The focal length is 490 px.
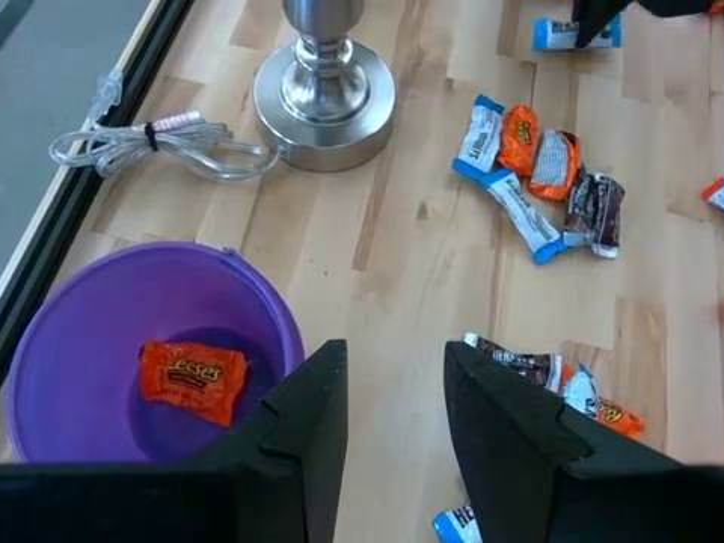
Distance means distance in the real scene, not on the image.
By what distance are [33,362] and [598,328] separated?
394 millimetres

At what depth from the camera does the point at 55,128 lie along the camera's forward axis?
4.735ft

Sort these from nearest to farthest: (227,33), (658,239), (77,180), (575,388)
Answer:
(575,388) → (77,180) → (658,239) → (227,33)

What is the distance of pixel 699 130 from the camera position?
0.48 m

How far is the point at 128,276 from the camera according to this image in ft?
0.95

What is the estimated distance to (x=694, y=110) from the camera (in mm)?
489

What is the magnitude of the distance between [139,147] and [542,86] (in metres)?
0.38

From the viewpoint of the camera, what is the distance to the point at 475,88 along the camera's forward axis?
483 millimetres

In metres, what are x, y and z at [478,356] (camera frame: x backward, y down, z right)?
(-0.098, 0.017, 0.023)

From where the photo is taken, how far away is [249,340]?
1.209ft

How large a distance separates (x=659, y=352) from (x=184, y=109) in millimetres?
463

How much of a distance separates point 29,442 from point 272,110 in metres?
0.30

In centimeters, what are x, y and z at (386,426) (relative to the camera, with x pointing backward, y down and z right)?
(-36.0, 11.4, 1.8)

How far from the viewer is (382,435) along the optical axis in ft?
1.17

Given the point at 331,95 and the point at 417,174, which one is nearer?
the point at 331,95

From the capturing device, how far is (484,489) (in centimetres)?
8.3

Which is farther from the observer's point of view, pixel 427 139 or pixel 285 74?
pixel 427 139

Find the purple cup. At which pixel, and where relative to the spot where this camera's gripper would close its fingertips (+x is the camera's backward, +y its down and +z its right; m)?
(79, 362), offset (-0.183, 0.036, -0.181)
